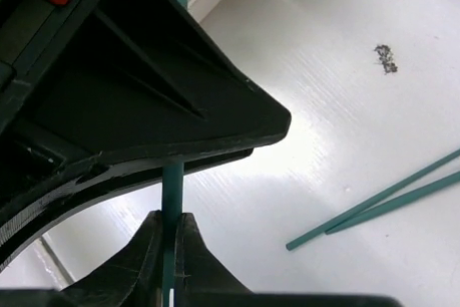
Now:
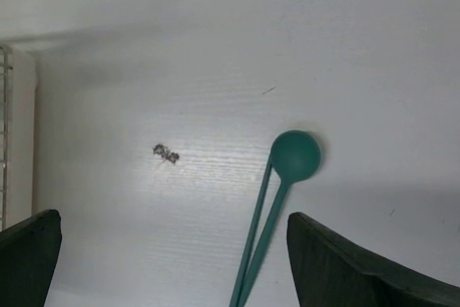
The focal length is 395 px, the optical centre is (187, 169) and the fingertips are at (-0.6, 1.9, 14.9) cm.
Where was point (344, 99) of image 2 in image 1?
out of view
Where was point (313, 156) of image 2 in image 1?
out of view
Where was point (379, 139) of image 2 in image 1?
out of view
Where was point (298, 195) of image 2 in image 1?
out of view
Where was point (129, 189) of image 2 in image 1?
[320, 61]
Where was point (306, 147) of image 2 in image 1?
out of view
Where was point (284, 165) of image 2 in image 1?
out of view
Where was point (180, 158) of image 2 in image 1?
[396, 73]
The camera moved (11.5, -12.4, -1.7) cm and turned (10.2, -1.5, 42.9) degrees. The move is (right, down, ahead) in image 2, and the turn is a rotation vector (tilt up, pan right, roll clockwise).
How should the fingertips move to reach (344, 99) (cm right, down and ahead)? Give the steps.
Match in image 1: out of view, so can't triangulate
Depth by eye ≈ 32.4 cm
Right of the camera = (x - centre x) * depth / focal length = (344 - 187) * 32.4 / 395 = 12.9 cm
Down from the camera = (y - centre y) * depth / focal length = (99 - 169) * 32.4 / 395 = -5.7 cm
From the fingertips = (right, down, depth) - fingertips = (12.9, -5.7, 32.4) - (-0.6, 1.9, 14.9) = (13.5, -7.6, 17.5) cm
Would the fingertips close on that exact spot? no
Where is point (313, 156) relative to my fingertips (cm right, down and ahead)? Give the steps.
Match in image 1: out of view, so can't triangulate
Depth by eye ≈ 32.1 cm
Right of the camera = (x - centre x) * depth / focal length = (313 - 187) * 32.1 / 395 = 10.2 cm
Down from the camera = (y - centre y) * depth / focal length = (156 - 169) * 32.1 / 395 = -1.1 cm
From the fingertips = (right, down, depth) - fingertips = (10.2, -1.1, 32.1) - (-0.6, 1.9, 14.9) = (10.8, -3.0, 17.2) cm
Would the fingertips close on that exact spot? no
